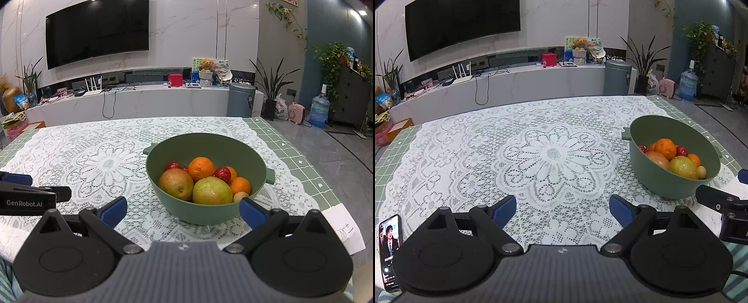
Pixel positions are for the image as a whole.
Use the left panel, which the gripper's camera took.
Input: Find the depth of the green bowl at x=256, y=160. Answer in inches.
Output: around 12 in
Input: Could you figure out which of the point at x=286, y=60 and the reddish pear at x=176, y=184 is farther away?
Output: the point at x=286, y=60
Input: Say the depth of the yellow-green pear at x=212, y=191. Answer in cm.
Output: around 26 cm
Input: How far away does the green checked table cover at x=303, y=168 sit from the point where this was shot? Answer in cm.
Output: around 40 cm
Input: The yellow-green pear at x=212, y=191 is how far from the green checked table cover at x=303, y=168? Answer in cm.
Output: around 32 cm
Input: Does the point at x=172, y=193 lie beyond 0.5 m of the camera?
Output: no
